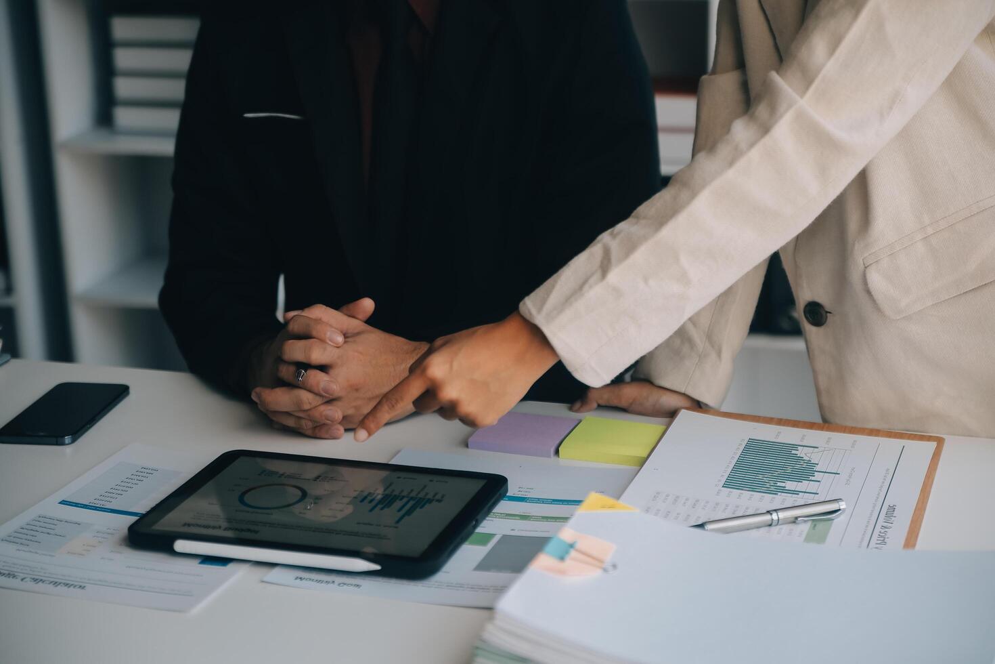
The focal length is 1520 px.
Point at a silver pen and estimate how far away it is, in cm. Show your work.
Pixel: (777, 517)
Opposite edges: (692, 526), (845, 507)
Size in the image = √((845 - 692)² + (526 - 507)²) = 154 px
Real size ≈ 12.2 cm
Distance from the camera = focal length · real size / size in the image = 1520 · 12.2 / 154 = 120.4 cm
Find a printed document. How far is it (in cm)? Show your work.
Pixel: (493, 536)
Opposite edges: (269, 581), (633, 468)
Size in the image = √((633 - 269)² + (581 - 468)²) = 381 px
Real size ≈ 30.3 cm
Distance from the camera = focal length · real size / size in the image = 1520 · 30.3 / 381 = 120.9 cm
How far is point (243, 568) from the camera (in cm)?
117.2
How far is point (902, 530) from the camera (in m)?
1.188
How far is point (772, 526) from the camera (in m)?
1.199
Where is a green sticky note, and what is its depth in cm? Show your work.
Pixel: (611, 441)
Opposite edges: (560, 445), (662, 434)
Size in the image = √((662 - 560)² + (445 - 434)²) = 103 px
Real size ≈ 9.3 cm
Distance from the camera = focal length · real size / size in the image = 1520 · 9.3 / 103 = 137.2 cm
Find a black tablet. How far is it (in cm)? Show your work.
Pixel: (323, 513)
Opposite edges: (128, 528), (489, 513)
Size in the image = √((489 - 128)² + (528 - 513)²) = 361 px
Real size ≈ 29.1 cm
Distance from the camera = focal length · real size / size in the image = 1520 · 29.1 / 361 = 122.5 cm
